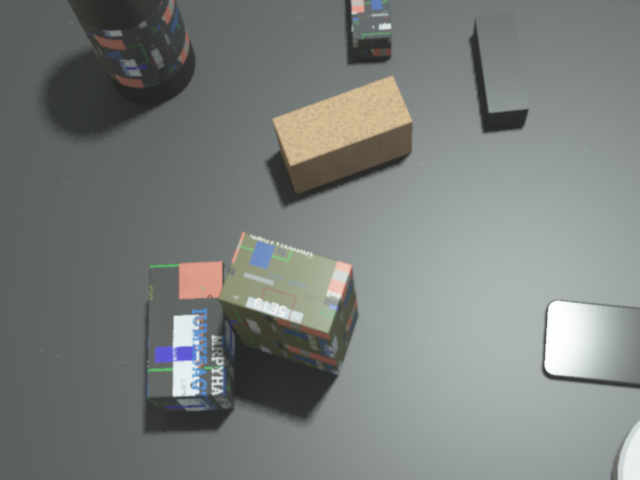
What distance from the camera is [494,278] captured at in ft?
3.580

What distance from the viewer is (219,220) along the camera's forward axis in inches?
44.32

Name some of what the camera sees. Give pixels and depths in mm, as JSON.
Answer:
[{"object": "box", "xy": [189, 338], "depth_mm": 1017}]

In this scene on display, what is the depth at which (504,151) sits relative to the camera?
112.8 cm

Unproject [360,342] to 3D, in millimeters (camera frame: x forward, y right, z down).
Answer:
(1081, 37, 94)

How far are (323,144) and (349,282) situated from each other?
0.167m

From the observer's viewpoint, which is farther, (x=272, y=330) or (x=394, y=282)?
(x=394, y=282)

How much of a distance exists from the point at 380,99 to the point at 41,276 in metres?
0.361

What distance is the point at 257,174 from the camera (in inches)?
44.78

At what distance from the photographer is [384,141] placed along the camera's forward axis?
1.083 metres

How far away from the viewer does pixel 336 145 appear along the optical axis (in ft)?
3.480

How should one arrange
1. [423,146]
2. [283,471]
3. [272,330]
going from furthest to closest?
[423,146], [283,471], [272,330]

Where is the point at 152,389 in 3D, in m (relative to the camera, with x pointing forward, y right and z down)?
(1.005, -0.142, 0.127)

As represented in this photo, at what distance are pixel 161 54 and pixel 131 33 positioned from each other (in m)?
0.060

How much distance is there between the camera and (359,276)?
1.100 meters

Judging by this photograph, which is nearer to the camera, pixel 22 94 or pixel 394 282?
pixel 394 282

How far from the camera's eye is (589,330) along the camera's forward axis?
3.486ft

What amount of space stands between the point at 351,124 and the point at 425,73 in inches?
5.23
